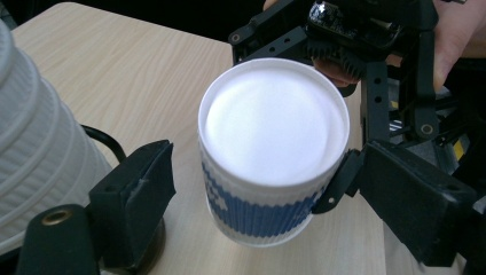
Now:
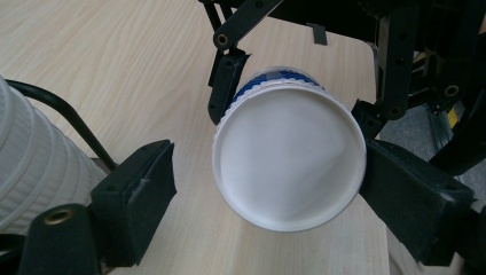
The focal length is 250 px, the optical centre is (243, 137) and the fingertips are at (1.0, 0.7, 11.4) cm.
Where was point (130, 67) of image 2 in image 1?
[155, 100]
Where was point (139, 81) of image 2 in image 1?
[162, 114]
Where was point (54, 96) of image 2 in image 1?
[106, 135]
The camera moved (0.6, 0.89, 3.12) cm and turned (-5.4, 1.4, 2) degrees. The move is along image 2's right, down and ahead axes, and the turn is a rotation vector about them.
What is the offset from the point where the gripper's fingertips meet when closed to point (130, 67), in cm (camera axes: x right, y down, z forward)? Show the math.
Same point in image 1: (155, 100)
Lens distortion: small
Corrected for the turn = (155, 100) rotated by (5.4, -1.4, -2) degrees = (145, 78)
Disparity in x = 145 - 130 = 15 px
Pixels from centre = 145 - 243 = -98 px
Depth = (focal length · move right - pixels from centre · move ahead) / disparity = (250 · 0.6 - (-98) · 3.12) / 15 = (150 - (-305.76)) / 15 = 455.76 / 15 = 30.4 cm
Right of the camera ≈ -13.9 cm
Down from the camera ≈ -8.7 cm
From the fingertips = (right, down, depth) - fingertips = (-13.9, -8.7, 30.4) - (1.0, 0.7, 11.4) = (-14.9, -9.4, 19.0) cm
If I closed now, would that point be between the fingertips? no
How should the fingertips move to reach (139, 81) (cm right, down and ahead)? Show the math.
Same point in image 1: (162, 114)
Lens distortion: small
Corrected for the turn = (162, 114) rotated by (5.4, -1.4, -2) degrees = (153, 93)
Disparity in x = 153 - 139 = 14 px
Pixels from centre = 153 - 243 = -90 px
Depth = (focal length · move right - pixels from centre · move ahead) / disparity = (250 · 0.6 - (-90) · 3.12) / 14 = (150 - (-280.8)) / 14 = 430.8 / 14 = 30.8 cm
Right of the camera = (x - centre x) · depth / focal length = (139 - 243) · 30.8 / 250 = -12.8 cm
Down from the camera = (y - centre y) · depth / focal length = (81 - 137) · 30.8 / 250 = -6.9 cm
From the fingertips = (right, down, depth) - fingertips = (-12.8, -6.9, 30.8) - (1.0, 0.7, 11.4) = (-13.8, -7.6, 19.4) cm
If I closed now, would that point be between the fingertips? no
